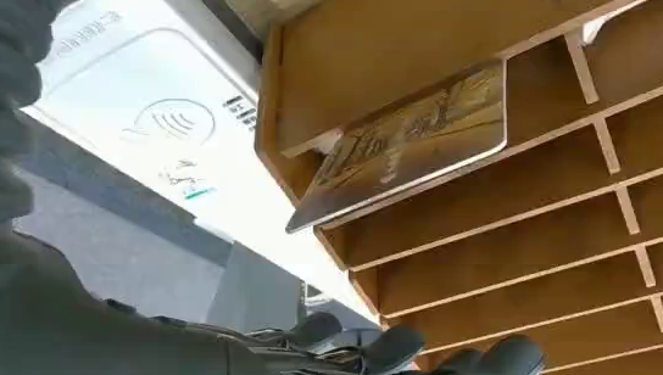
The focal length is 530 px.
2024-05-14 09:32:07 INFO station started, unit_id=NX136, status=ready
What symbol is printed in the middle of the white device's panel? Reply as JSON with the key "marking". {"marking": "curved contactless waves"}
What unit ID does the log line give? NX136
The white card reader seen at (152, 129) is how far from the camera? 0.230 meters.
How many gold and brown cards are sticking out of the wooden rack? One card
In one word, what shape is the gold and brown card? Rectangular
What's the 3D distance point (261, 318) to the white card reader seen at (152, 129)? 1.209 meters.
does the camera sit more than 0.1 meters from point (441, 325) Yes.
